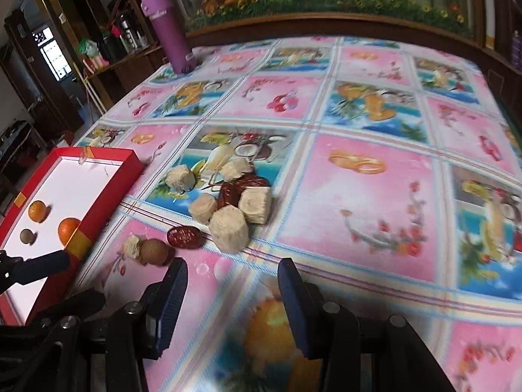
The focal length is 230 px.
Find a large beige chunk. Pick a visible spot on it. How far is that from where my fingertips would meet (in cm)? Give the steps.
Where the fingertips would meet: pixel (233, 266), depth ≈ 12.9 cm
Large beige chunk: pixel (229, 233), depth ≈ 14.9 cm
Forward = object depth − fingertip depth = 14.9 − 12.9 = 2.0 cm
Right of the fingertips ≈ -0.2 cm
Down from the fingertips ≈ -1.7 cm
Straight-line distance = √(forward² + right² + down²) = √(2.0² + (-0.2)² + (-1.7)²) = 2.6 cm
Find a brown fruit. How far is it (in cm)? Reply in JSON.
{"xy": [185, 236], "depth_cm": 17.0}
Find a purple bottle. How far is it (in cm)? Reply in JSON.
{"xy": [187, 62], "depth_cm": 46.9}
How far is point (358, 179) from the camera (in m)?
0.173
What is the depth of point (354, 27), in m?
0.743
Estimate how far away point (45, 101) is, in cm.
249.1
